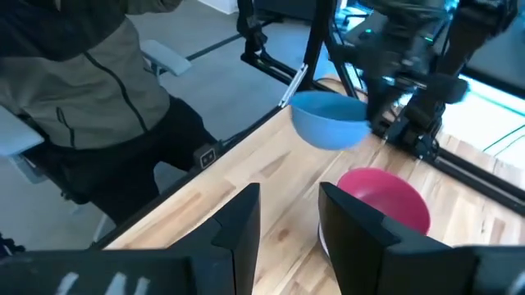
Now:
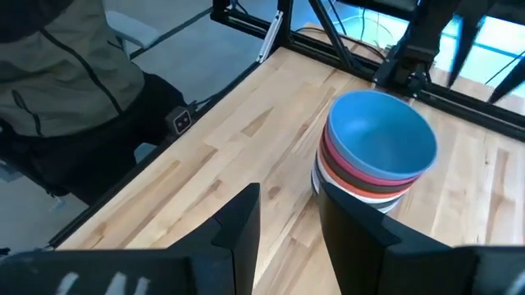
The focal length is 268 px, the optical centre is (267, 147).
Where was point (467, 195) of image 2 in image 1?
hidden
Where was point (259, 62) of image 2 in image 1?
[281, 107]
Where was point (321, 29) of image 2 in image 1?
[340, 81]
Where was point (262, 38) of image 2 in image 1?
[287, 84]
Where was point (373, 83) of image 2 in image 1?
[383, 141]
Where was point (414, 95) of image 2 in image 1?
[420, 157]
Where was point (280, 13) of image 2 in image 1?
[305, 66]
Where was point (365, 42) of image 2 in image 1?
hidden
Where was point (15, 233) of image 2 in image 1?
[26, 231]
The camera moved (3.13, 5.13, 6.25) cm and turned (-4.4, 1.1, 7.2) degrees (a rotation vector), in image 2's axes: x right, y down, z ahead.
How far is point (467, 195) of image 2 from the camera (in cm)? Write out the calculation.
In image 1: hidden, so can't triangulate
Depth by eye ≈ 54.7 cm
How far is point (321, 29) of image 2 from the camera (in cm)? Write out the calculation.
In image 1: (340, 81)
Lens distortion: small
Without the rotation = (340, 81) rotated by (4.4, -1.1, -7.2) degrees = (326, 51)
Disparity in y = 51 - 29 = 22 px
Pixels from centre = 51 - 147 = -96 px
Depth = (focal length × move down - pixels from centre × move ahead) / disparity = (268 × 5.13 - (-96) × 6.25) / 22 = (1374.84 - (-600)) / 22 = 1974.84 / 22 = 89.8 cm
